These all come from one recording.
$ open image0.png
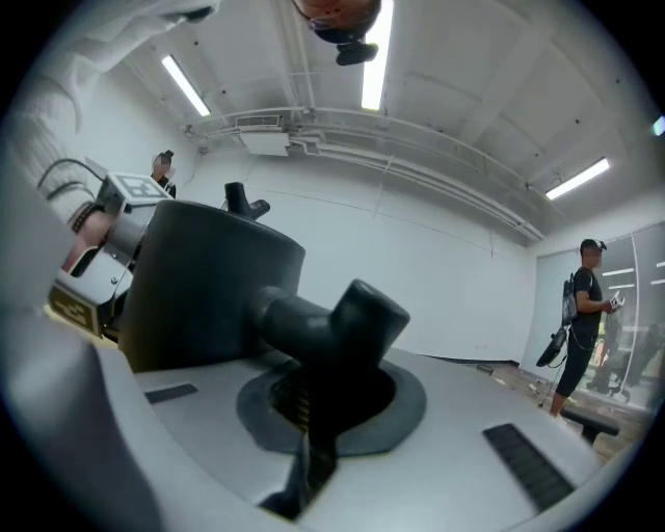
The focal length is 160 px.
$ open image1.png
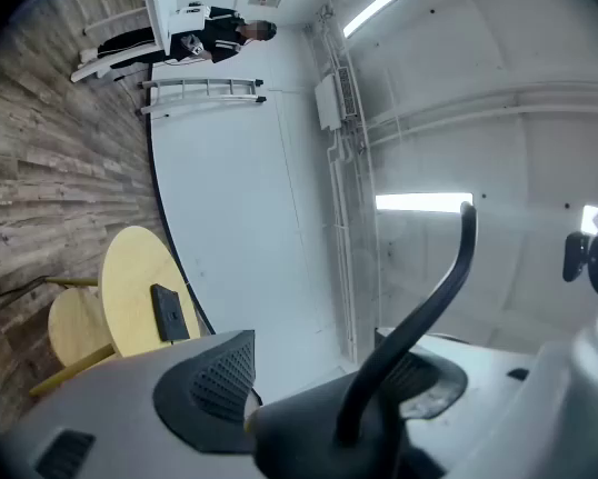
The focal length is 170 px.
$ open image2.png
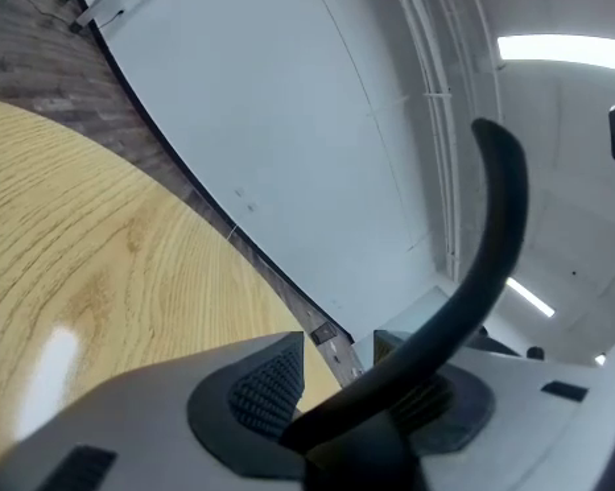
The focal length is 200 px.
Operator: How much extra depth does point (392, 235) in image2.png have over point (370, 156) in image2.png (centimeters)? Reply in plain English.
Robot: Behind point (370, 156) in image2.png, at a greater camera distance, sits point (392, 235) in image2.png, by 86 cm.
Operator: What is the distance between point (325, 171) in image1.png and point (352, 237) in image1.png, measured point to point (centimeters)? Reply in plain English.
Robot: From point (325, 171) in image1.png to point (352, 237) in image1.png it is 144 cm.
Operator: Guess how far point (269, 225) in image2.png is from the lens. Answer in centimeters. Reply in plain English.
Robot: The camera is separated from point (269, 225) in image2.png by 255 cm.
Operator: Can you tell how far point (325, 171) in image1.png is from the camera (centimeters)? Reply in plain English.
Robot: Looking through the camera, point (325, 171) in image1.png is about 325 cm away.
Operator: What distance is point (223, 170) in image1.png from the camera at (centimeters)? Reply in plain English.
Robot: Looking through the camera, point (223, 170) in image1.png is about 257 cm away.
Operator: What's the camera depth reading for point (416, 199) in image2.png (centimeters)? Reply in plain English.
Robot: The depth of point (416, 199) in image2.png is 295 cm.
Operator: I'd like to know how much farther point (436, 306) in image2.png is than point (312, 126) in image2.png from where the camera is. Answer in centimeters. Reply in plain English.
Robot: With point (312, 126) in image2.png set to zero depth, point (436, 306) in image2.png sits at 174 cm.
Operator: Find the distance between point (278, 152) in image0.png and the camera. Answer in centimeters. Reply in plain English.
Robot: Point (278, 152) in image0.png appears at a camera distance of 276 cm.
